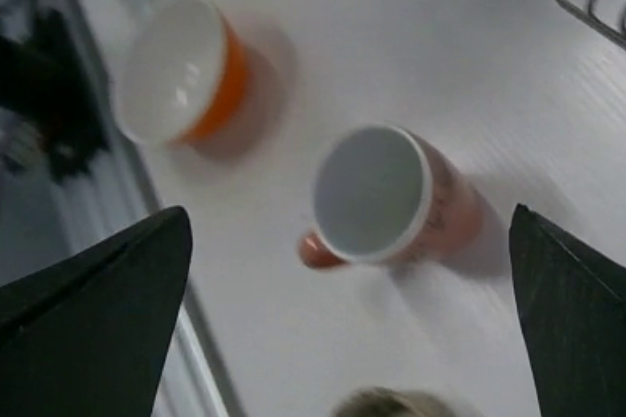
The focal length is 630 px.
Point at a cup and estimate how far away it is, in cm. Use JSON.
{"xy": [392, 202], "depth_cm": 34.1}
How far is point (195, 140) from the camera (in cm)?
45.8
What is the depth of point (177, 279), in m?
0.139
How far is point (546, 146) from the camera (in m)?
0.351
